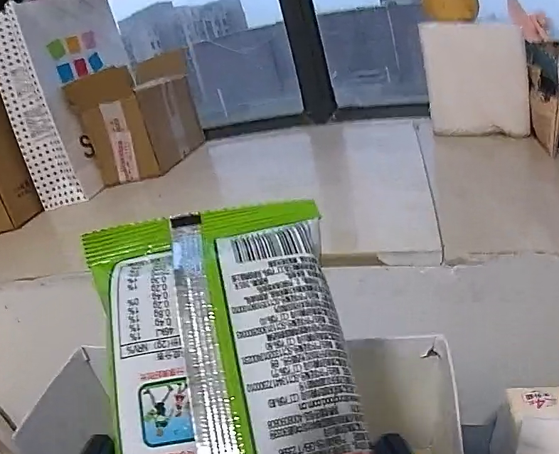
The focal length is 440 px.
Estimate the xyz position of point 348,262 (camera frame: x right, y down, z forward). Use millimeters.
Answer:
(57, 29, 359)

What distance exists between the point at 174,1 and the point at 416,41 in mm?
491

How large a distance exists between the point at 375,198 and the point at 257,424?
38.4cm

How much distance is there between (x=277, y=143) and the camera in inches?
29.83

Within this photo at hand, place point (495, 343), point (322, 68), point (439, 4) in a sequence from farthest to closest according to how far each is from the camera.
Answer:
1. point (322, 68)
2. point (439, 4)
3. point (495, 343)

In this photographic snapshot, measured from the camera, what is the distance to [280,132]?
0.844 m

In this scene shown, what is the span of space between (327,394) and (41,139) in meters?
0.738

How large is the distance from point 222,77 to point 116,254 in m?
0.835

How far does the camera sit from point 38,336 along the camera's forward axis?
507 millimetres

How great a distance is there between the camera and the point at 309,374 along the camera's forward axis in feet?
0.347

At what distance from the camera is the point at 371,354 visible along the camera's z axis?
0.271 meters

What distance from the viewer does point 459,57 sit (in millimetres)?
578

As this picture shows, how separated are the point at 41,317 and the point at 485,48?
715 mm

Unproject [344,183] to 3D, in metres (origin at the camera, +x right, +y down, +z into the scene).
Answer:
(0.076, -0.052, 0.514)

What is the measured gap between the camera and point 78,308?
459 mm

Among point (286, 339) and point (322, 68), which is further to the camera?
point (322, 68)

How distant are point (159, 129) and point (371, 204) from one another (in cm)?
43.3

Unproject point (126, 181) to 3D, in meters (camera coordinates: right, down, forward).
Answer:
(-0.266, -0.088, 0.745)

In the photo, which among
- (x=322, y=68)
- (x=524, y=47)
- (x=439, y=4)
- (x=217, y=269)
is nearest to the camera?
(x=217, y=269)

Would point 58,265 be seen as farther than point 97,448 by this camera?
Yes

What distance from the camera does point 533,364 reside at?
343mm

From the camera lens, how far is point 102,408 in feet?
1.089
